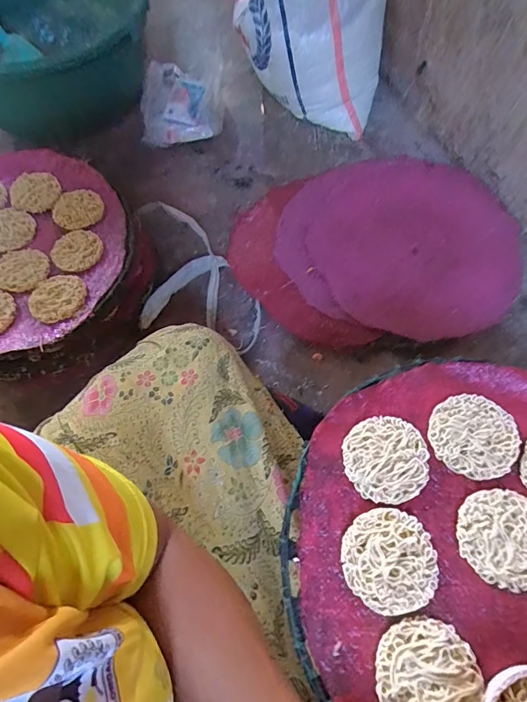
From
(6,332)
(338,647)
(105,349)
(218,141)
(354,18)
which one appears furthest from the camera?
(218,141)

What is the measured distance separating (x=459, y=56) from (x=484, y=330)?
468 millimetres

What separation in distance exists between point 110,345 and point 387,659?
0.534 meters

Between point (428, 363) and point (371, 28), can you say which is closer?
point (428, 363)

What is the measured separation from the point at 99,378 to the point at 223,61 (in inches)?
31.73

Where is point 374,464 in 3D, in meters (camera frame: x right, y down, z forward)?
(0.098, 0.101, 0.369)

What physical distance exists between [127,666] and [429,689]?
0.215 meters

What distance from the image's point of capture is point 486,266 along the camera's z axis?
702 millimetres

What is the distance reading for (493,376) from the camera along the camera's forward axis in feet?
1.316

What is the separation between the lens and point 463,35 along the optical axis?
0.680 metres

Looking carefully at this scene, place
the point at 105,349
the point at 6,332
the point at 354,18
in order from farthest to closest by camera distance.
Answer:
the point at 354,18 → the point at 105,349 → the point at 6,332

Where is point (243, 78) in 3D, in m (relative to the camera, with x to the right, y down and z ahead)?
(-0.046, -0.626, 0.952)

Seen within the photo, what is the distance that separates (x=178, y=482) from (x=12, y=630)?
0.251m

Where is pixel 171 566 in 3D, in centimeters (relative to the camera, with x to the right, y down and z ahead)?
(-7.0, 16.4, 31.6)

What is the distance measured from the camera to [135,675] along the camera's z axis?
232 mm

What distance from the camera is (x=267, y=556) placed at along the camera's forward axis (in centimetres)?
40.1

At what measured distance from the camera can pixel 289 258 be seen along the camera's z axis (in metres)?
0.710

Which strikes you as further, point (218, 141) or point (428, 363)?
point (218, 141)

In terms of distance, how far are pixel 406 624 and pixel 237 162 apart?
79.2cm

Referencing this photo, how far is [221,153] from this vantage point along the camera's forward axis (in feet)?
2.716

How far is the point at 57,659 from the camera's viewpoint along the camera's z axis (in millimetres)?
177

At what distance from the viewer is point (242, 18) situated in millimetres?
735
